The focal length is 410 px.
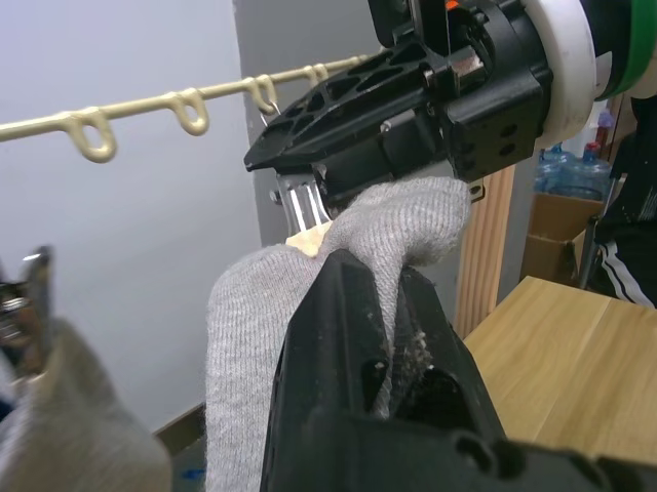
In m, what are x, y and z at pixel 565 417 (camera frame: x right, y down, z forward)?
(0.190, 0.141, 0.326)

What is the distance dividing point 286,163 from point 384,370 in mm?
94

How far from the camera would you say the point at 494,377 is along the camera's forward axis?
0.38m

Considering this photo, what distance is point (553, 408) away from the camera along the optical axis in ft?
1.10

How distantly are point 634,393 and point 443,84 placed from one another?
33.8 centimetres

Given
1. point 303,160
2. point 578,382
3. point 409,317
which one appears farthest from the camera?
point 578,382

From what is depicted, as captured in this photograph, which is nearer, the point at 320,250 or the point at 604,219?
the point at 320,250

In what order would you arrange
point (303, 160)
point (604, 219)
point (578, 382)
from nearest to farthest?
point (303, 160)
point (578, 382)
point (604, 219)

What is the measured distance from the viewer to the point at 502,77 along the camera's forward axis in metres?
0.12

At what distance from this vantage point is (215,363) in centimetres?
9.0

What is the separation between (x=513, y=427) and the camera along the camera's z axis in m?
0.33

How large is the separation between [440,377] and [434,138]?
9.2 centimetres

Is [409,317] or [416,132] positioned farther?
[416,132]

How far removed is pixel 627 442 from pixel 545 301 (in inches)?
7.12

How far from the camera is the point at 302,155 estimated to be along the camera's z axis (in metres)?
0.13

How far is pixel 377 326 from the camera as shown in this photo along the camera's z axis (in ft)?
0.21

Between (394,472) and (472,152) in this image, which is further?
(472,152)

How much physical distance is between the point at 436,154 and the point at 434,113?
0.01m

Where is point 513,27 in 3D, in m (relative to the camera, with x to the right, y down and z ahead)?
(0.054, -0.065, 0.119)

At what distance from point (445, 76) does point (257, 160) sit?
0.07 meters

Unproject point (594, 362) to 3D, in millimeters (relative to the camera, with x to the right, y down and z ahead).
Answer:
(238, 106, 361)

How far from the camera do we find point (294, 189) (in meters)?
0.14

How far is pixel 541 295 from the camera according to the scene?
465 mm
